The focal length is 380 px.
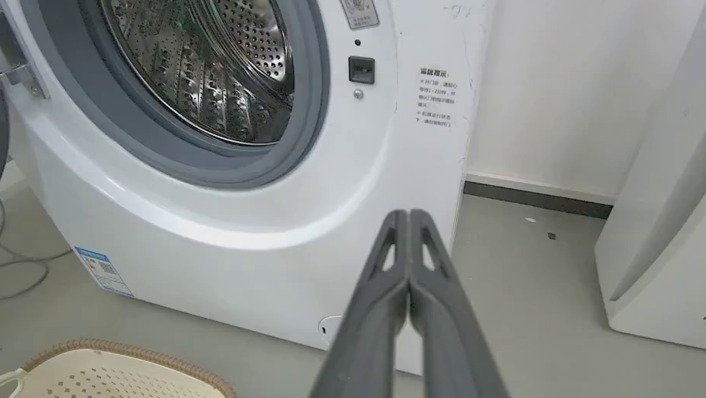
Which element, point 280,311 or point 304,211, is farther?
point 280,311

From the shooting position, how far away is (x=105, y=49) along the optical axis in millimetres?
508

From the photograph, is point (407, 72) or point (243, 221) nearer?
point (407, 72)

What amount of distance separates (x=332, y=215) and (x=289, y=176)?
0.065 meters

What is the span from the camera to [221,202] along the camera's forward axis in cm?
50.4

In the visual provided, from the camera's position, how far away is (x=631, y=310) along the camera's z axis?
1.885 feet

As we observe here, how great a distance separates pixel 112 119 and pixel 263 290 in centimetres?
28.6

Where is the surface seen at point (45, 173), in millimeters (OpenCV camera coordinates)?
(-420, -35, 564)

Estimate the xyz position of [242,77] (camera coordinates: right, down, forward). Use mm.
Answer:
(-177, -197, 643)

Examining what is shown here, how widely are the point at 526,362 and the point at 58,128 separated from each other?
2.506 feet

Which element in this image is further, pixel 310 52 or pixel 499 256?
pixel 499 256

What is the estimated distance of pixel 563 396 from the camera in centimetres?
55.7

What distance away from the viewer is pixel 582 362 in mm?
595

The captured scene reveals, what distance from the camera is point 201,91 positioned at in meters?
0.619

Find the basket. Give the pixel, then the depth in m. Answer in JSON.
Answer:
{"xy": [111, 395], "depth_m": 0.559}

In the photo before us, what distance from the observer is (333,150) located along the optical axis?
39.4cm

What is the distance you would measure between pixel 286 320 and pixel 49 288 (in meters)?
0.528

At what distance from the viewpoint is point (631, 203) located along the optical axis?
0.600 metres
